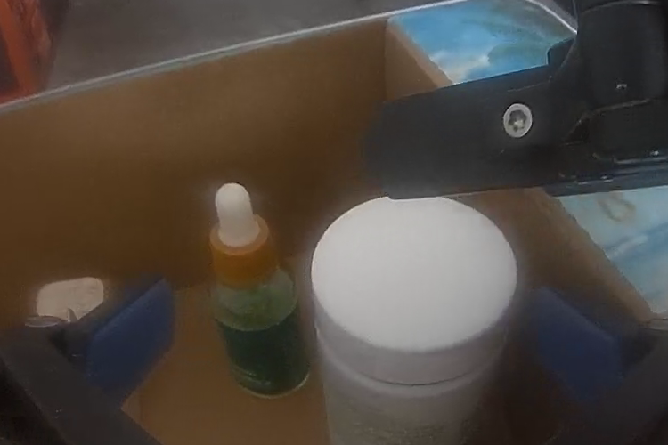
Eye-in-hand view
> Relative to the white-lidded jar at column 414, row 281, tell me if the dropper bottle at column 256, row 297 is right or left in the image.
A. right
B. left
B
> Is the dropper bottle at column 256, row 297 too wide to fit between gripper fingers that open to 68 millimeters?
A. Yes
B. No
B
